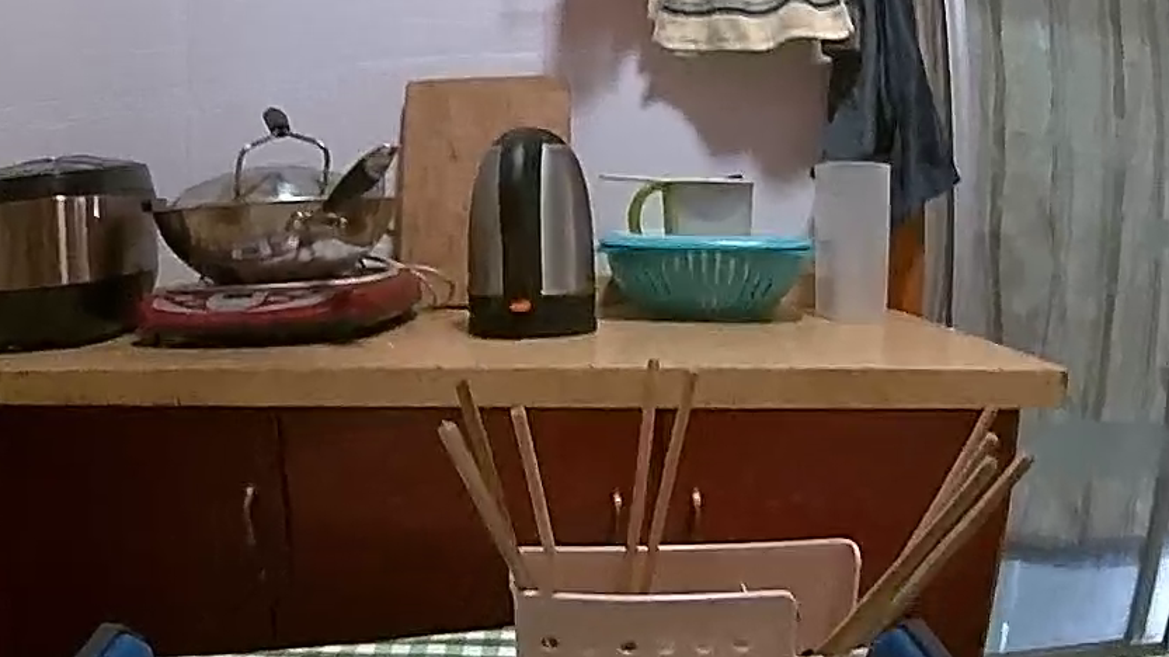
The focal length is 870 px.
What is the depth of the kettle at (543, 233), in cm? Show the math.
Actual size ≈ 14.0 cm
Edges: (469, 233), (592, 233)
Size in the image = 592 − 469 = 123 px
Distance = focal length × actual size / size in the image = 870 × 14.0 / 123 = 99.0 cm
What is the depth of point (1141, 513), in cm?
152.2
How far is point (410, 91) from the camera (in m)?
1.290
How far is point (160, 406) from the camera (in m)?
0.828
